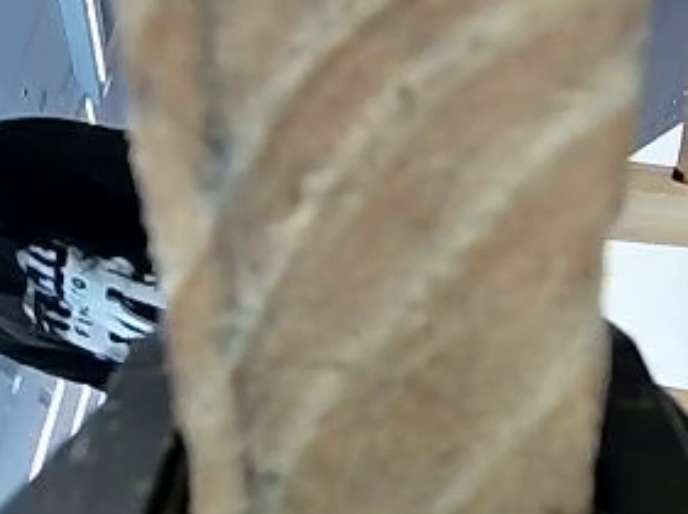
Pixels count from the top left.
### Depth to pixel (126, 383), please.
7.2 cm

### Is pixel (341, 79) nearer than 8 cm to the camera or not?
yes

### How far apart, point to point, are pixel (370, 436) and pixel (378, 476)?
0.3 cm

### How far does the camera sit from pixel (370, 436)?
5.9 cm

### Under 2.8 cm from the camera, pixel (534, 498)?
no

